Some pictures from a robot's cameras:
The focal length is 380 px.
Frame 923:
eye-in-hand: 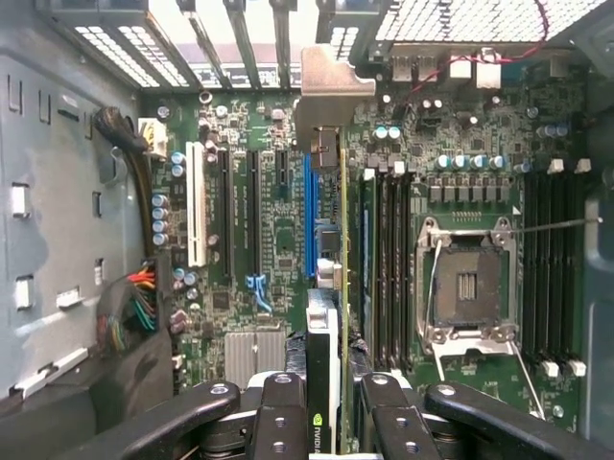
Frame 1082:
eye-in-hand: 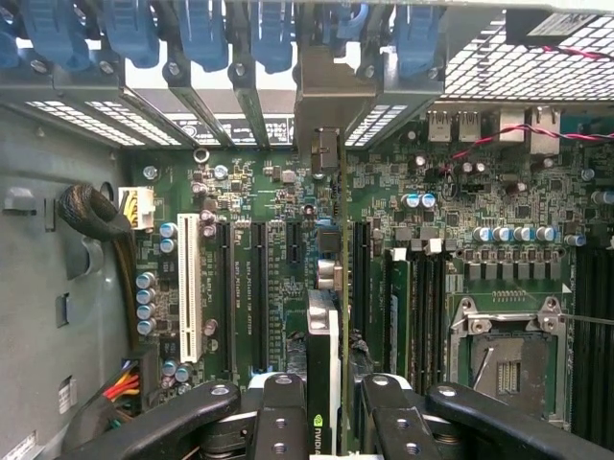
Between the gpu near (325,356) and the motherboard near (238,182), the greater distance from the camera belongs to the motherboard.
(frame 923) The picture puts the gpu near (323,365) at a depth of 12.6 cm.
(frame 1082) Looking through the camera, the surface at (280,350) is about 23.1 cm away.
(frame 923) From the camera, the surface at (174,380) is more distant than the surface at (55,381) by 10.4 cm.
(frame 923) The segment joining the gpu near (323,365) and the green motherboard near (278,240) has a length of 15.7 cm.
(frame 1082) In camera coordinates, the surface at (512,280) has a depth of 23.6 cm.
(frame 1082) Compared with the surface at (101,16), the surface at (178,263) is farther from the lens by 11.6 cm.
